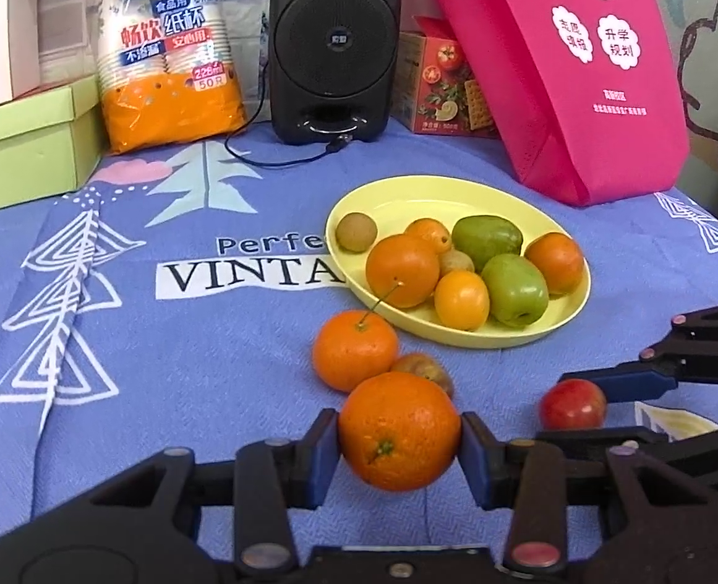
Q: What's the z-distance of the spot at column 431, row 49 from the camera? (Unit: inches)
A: about 17.2 inches
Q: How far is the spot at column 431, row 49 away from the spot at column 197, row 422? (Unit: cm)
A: about 42.5 centimeters
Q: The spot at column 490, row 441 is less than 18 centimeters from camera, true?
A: yes
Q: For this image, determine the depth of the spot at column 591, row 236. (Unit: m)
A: about 0.367 meters
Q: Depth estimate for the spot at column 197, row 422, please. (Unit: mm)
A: about 195 millimeters
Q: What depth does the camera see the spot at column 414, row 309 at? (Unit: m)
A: about 0.269 meters
